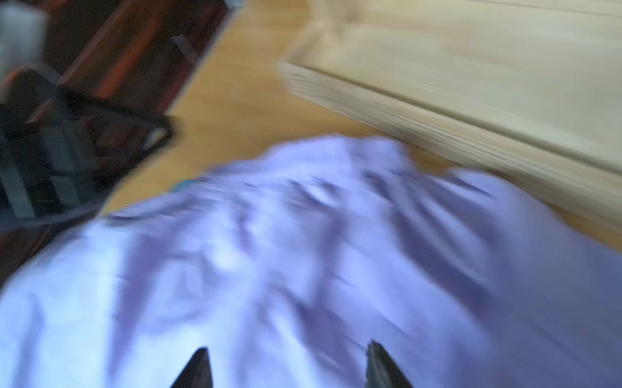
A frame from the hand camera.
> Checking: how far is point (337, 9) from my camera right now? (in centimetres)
47.7 cm, roughly.
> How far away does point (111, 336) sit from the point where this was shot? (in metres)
The depth is 0.176 m.
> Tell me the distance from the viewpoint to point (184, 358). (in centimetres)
16.6 cm.
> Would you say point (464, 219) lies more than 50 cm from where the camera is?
nope
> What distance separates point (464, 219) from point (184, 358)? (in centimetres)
Roughly 18.4 cm.
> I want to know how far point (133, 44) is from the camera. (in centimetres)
59.8 cm or so.
